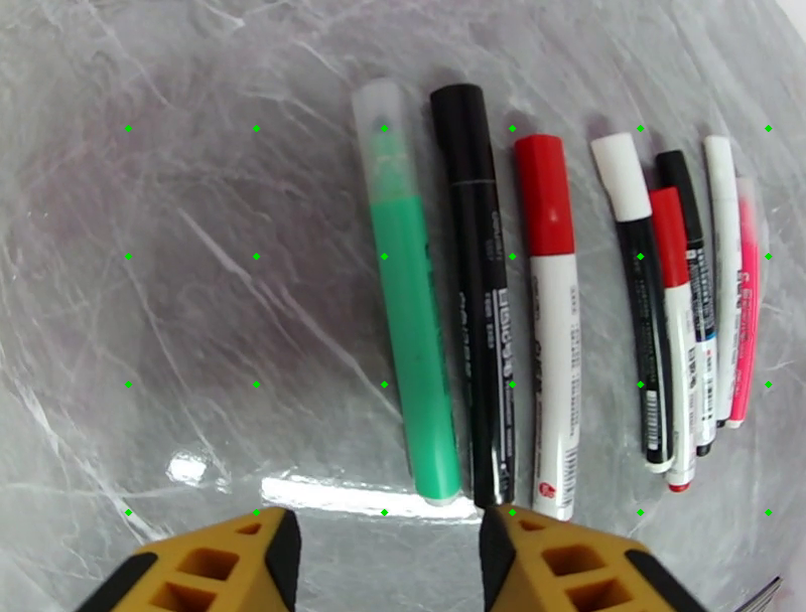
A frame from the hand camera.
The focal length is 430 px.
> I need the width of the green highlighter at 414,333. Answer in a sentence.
A gripper closing on the green highlighter at 414,333 needs an opening of about 0.5 inches.
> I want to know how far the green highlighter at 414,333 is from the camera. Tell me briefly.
The depth at the green highlighter at 414,333 is 4.7 inches.
